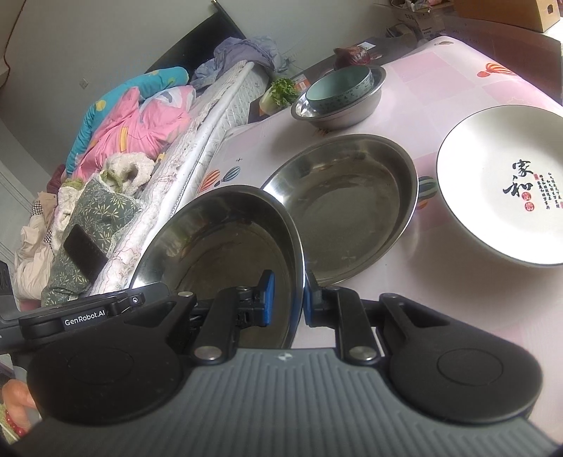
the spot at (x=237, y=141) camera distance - 58.7 cm
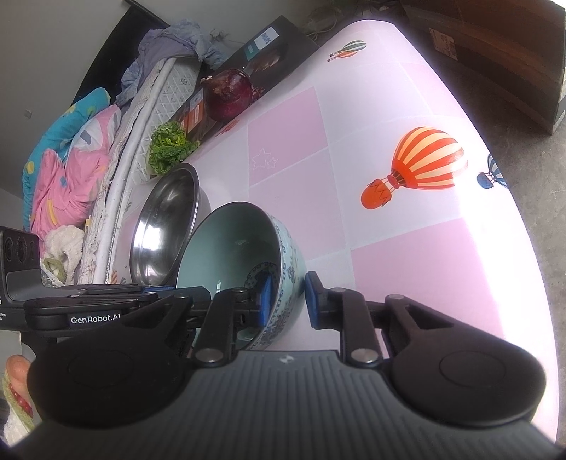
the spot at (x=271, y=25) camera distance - 57.7 cm
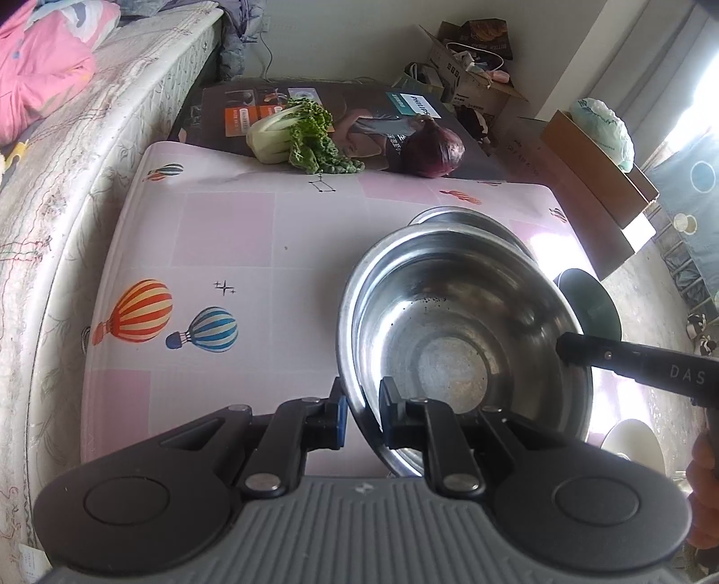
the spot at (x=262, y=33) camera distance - 114.2 cm
